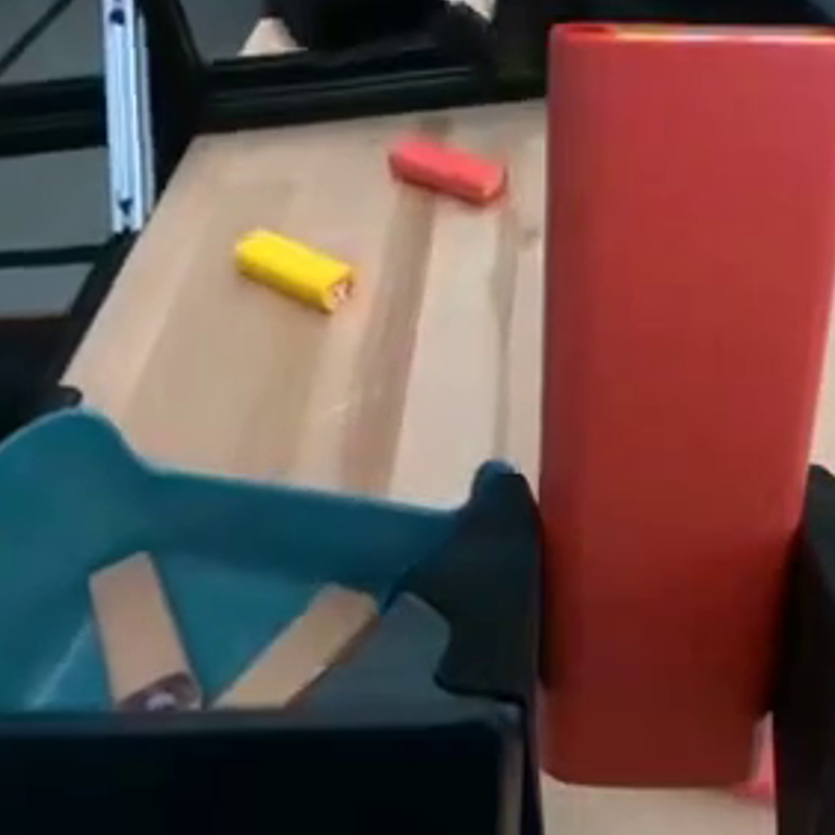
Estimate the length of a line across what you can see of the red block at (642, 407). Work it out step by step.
Physical span: about 2.4 cm
Opposite edges: (542, 405), (814, 412)
Span in the image = sqrt((814 - 542)^2 + (412 - 405)^2) = 272 px
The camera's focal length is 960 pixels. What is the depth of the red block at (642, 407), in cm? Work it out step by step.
Depth = focal length * physical span / span in the image = 960 * 2.4 / 272 = 8.5 cm
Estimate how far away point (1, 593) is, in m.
0.33
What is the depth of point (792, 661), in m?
0.09
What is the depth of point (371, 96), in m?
0.64
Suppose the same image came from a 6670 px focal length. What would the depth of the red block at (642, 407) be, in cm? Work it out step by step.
Depth = focal length * physical span / span in the image = 6670 * 2.4 / 272 = 58.9 cm
